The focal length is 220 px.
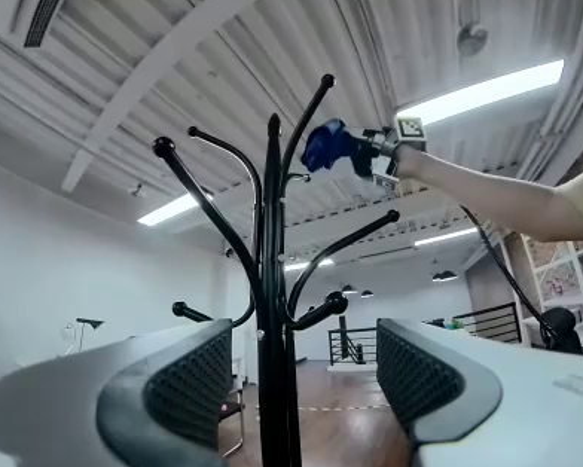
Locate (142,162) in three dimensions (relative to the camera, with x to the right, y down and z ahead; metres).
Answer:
(-1.703, -0.772, 2.228)

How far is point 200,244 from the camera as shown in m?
4.03

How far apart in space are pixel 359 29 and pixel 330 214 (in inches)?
111.88

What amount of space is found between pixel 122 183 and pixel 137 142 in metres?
0.96

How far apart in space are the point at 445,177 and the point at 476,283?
205.30 inches

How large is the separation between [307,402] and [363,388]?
3.361 ft

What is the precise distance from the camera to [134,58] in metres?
1.15

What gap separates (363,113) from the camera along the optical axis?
1.75 meters

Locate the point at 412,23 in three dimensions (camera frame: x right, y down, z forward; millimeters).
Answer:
(776, -1358, 981)

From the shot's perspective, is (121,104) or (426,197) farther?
(426,197)

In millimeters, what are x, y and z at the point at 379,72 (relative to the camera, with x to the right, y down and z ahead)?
(653, -1200, 1360)

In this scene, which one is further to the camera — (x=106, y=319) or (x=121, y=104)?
(x=106, y=319)

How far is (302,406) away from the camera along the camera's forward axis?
110.71 inches

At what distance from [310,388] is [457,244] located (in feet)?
13.30

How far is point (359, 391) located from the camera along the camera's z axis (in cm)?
320.1

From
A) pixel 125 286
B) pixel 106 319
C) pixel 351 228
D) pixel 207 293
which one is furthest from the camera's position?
pixel 207 293

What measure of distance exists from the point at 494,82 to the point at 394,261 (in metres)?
4.13

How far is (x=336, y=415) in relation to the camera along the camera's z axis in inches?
95.72

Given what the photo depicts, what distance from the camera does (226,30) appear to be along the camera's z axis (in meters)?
1.07

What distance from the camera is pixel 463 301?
383.4 cm

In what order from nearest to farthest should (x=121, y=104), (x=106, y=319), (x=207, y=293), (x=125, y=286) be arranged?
(x=121, y=104), (x=106, y=319), (x=125, y=286), (x=207, y=293)

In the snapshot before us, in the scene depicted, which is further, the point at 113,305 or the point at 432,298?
the point at 432,298

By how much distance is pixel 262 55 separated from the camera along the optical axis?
4.136ft
